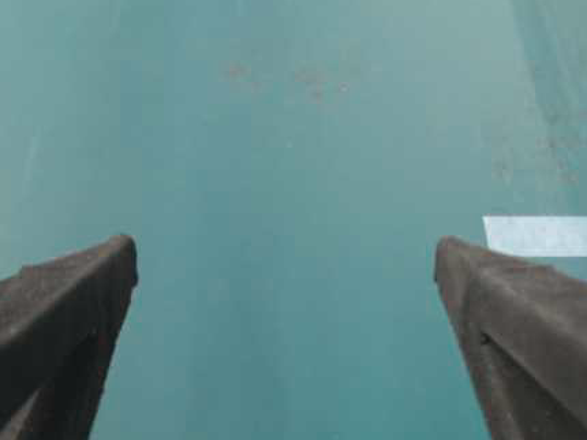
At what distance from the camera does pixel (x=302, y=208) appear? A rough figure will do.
roughly 32cm
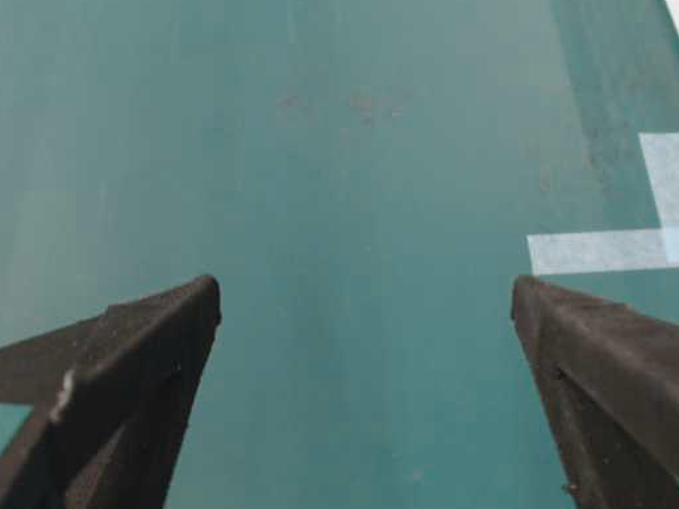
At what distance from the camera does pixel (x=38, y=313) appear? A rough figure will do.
roughly 31cm
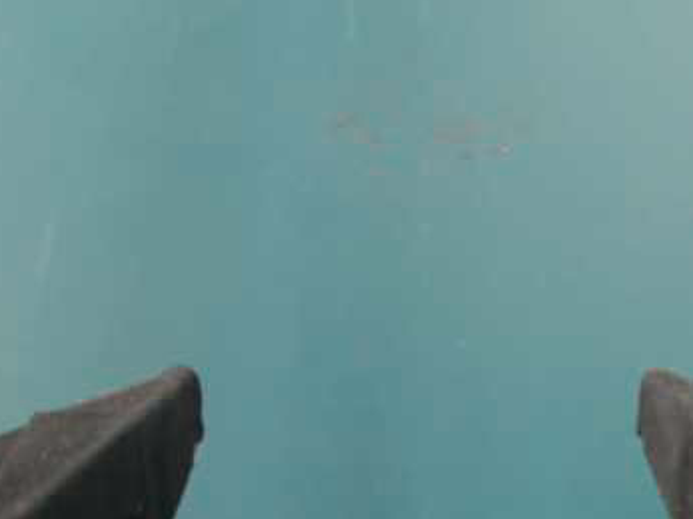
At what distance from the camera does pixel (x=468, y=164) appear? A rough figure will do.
roughly 36cm
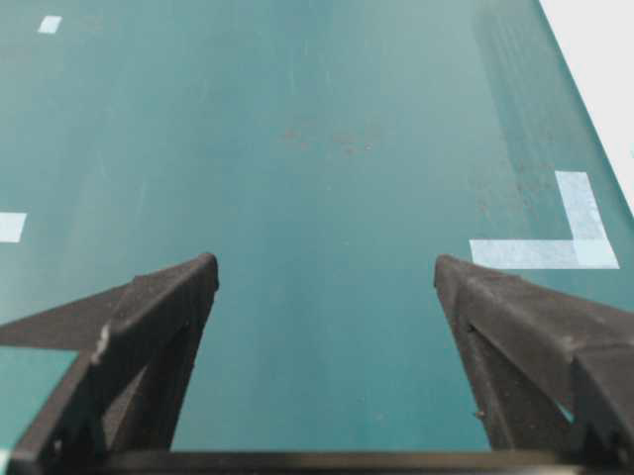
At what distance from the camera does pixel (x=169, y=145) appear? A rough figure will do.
roughly 35cm
